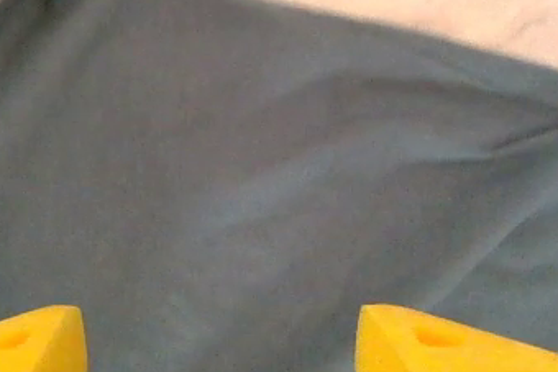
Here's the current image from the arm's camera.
<question>Along the gripper's pointing direction, how far is the fingertip plane from the cloth seen at x=194, y=161? Use centimetres. Digits only.</question>
<answer>16.1</answer>
<question>How far must I translate sideways so my jaws align with the cloth seen at x=194, y=161? Use centimetres.</question>
<answer>left 0.9</answer>
